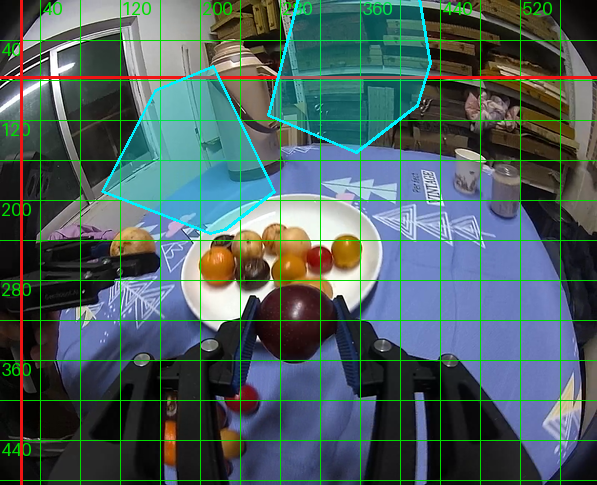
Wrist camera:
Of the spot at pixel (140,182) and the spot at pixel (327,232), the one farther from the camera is the spot at pixel (140,182).
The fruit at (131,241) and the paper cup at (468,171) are 0.542 m apart.
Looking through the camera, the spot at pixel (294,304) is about 0.099 m away.
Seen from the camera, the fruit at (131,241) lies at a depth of 0.154 m.
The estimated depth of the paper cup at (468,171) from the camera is 0.346 m.
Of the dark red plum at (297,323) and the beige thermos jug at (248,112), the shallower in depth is the dark red plum.
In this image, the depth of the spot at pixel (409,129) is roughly 1.268 m.
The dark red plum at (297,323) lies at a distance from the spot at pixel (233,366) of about 0.035 m.
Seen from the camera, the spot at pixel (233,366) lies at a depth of 0.067 m.
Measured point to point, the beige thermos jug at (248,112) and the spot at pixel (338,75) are 1.040 m apart.
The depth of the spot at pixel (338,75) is 1.103 m.
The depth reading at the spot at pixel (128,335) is 0.236 m.
